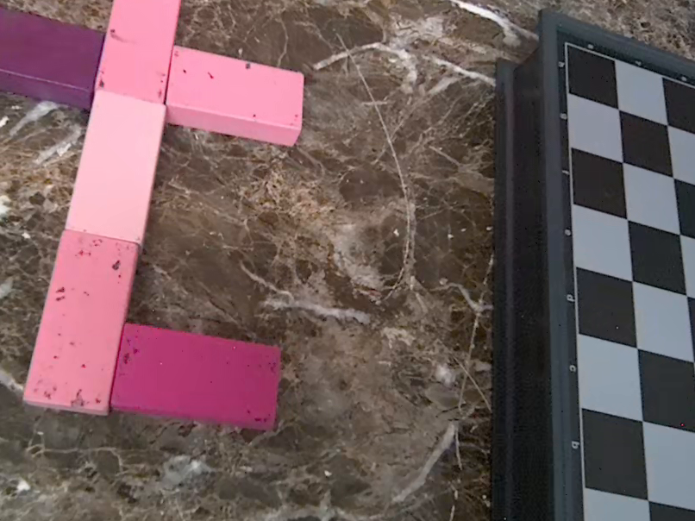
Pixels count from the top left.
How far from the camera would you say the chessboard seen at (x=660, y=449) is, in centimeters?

Approximately 22.6 cm

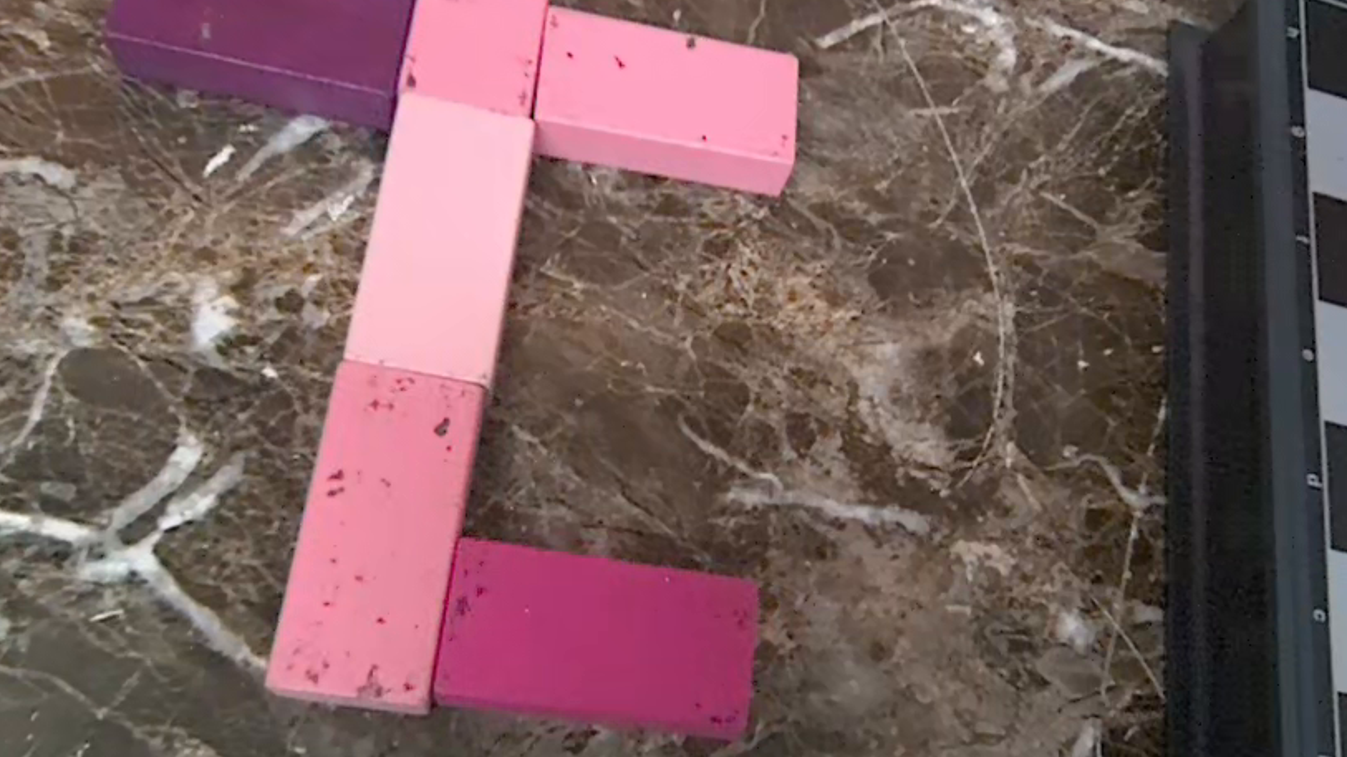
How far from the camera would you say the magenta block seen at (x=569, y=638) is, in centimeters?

Approximately 21.5 cm

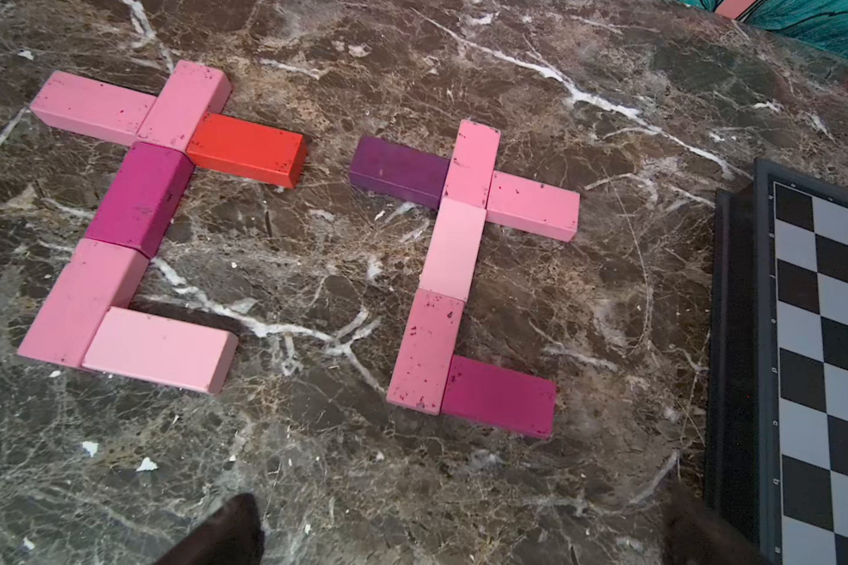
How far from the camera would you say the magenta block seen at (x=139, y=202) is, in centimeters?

Approximately 22.2 cm

